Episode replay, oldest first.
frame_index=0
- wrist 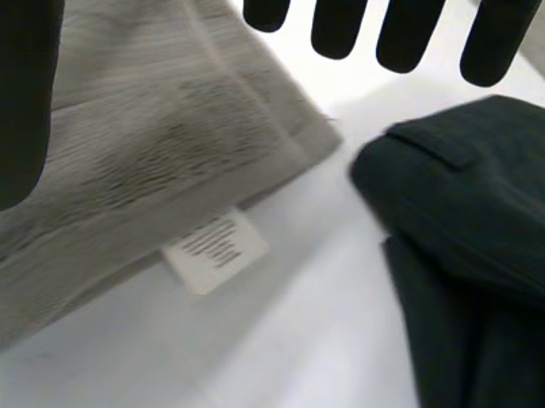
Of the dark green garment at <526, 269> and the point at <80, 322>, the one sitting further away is the dark green garment at <526, 269>.
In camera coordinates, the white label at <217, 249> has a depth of 24cm.
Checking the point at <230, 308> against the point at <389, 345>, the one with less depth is the point at <230, 308>.
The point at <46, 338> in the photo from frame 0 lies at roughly 18cm from the camera.
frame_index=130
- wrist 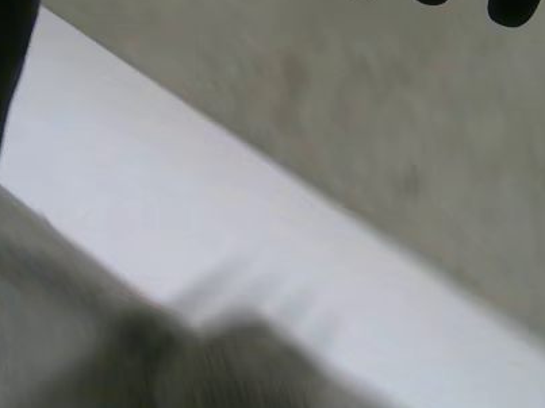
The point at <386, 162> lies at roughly 60cm from the camera.
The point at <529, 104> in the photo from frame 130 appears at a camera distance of 54cm.
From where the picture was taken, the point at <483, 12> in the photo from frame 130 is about 54cm away.
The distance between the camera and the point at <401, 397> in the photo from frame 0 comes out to 25cm.
